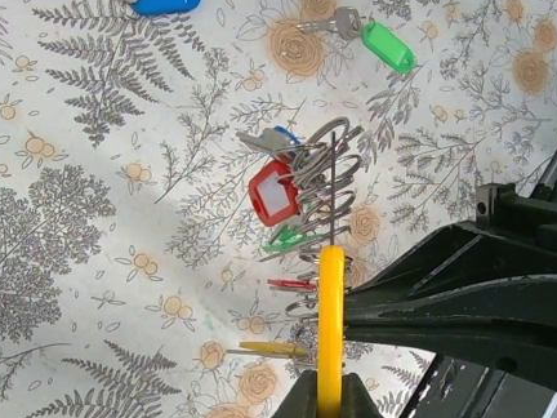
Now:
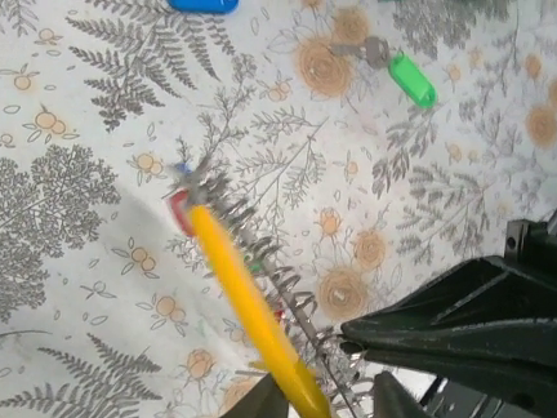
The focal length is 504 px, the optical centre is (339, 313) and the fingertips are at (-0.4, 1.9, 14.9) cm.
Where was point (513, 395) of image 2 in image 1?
[497, 360]
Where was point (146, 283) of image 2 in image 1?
[151, 286]
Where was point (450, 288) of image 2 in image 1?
[425, 257]
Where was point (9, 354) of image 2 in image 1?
[37, 367]
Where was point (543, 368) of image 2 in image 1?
[523, 327]
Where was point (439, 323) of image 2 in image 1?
[416, 293]
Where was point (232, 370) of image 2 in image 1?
[243, 358]
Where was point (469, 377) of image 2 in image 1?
[453, 347]
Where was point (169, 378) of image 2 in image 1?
[185, 372]
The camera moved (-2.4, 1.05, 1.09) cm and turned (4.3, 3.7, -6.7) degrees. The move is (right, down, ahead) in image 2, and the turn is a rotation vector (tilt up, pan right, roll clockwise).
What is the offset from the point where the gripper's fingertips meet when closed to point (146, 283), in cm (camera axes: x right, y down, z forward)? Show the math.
Match in image 1: (151, 286)
Lens distortion: small
Without the rotation = (151, 286) rotated by (-4.3, -3.7, 6.7) degrees = (116, 299)
Parallax in x = 116 - 146 = -30 px
Pixels from centre = 116 - 339 = -223 px
Depth = (focal length × move right - pixels from centre × move ahead) / parallax = (504 × (-2.4) - (-223) × 1.09) / (-30) = (-1209.6 - (-243.07)) / (-30) = -966.53 / (-30) = 32.2 cm
Right of the camera = (x - centre x) × depth / focal length = (146 - 339) × 32.2 / 504 = -12.3 cm
Down from the camera = (y - centre y) × depth / focal length = (283 - 313) × 32.2 / 504 = -1.9 cm
From the fingertips = (right, down, depth) - fingertips = (-12.3, -1.9, 32.2) - (-0.4, 1.9, 14.9) = (-11.9, -3.8, 17.3) cm
Would the fingertips close on that exact spot? no
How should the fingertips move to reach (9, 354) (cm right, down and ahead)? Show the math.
Match in image 1: (37, 367)
Lens distortion: small
Without the rotation = (37, 367) rotated by (-4.3, -3.7, 6.7) degrees = (-19, 369)
Parallax in x = -19 - 9 = -28 px
Pixels from centre = -19 - 339 = -358 px
Depth = (focal length × move right - pixels from centre × move ahead) / parallax = (504 × (-2.4) - (-358) × 1.09) / (-28) = (-1209.6 - (-390.22)) / (-28) = -819.38 / (-28) = 29.3 cm
Right of the camera ≈ -19.5 cm
Down from the camera ≈ 2.4 cm
From the fingertips = (right, down, depth) - fingertips = (-19.5, 2.4, 29.3) - (-0.4, 1.9, 14.9) = (-19.1, 0.5, 14.4) cm
Would the fingertips close on that exact spot? no
